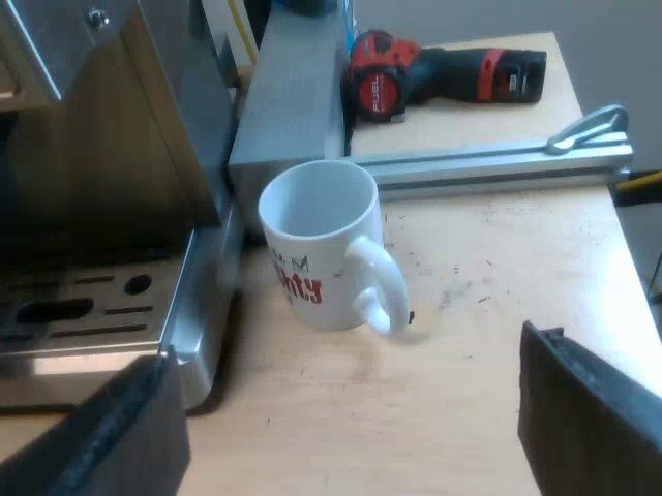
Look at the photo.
> I need to know which of the rail @ (x=486, y=161) and the drip tray @ (x=93, y=310) is farther from the camera.
rail
> Depth to the spot at pixel (x=536, y=358), please. In centimetres, please.
10.6
> I'd like the distance from the camera to the spot at pixel (x=126, y=224). In centimetres, please.
48.6
> Estimate the camera's range to the white mug @ (x=320, y=248). In centimetres, please.
39.6
> Would you say the spot at pixel (x=599, y=445) lies more than 3.5 centimeters from where the camera is? Write 1 for yes and 0 for no.
1
> Need to know if the spot at pixel (x=277, y=454) is further from the camera than the spot at pixel (x=226, y=172). Write 1 for yes and 0 for no.
0
